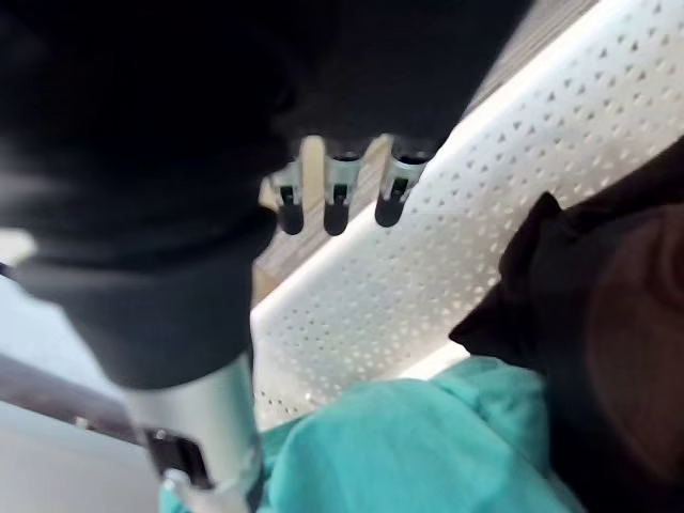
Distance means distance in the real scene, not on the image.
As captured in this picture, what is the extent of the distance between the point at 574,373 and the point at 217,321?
186 mm

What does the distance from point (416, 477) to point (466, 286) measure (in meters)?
0.137

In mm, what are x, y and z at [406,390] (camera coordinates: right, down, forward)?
(39, 67, 177)

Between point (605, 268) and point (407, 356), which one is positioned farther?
point (407, 356)

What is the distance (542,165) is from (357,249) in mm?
122

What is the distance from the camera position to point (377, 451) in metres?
0.158

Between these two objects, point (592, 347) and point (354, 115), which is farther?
point (592, 347)

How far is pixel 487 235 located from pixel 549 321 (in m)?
0.065

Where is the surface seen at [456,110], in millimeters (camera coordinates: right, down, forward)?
(27, -35, 72)

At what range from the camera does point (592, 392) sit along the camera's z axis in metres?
0.159

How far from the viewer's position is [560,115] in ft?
0.586

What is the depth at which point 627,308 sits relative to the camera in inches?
6.52

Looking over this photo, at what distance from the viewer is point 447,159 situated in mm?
190

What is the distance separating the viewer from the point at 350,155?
0.356 feet

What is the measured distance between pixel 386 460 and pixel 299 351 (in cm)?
11.7

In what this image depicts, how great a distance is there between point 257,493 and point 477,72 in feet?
0.402

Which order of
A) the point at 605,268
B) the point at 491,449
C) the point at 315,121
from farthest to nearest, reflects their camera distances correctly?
the point at 605,268 > the point at 491,449 > the point at 315,121

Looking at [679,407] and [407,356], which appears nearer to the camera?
[679,407]

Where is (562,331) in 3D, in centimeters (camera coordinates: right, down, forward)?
(12.9, 3.6, 18.3)

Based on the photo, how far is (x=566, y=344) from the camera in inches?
7.02

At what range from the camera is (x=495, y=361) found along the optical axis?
18.9 cm

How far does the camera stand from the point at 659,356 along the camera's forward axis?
0.155 metres

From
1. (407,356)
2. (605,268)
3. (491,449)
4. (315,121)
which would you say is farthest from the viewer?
(407,356)
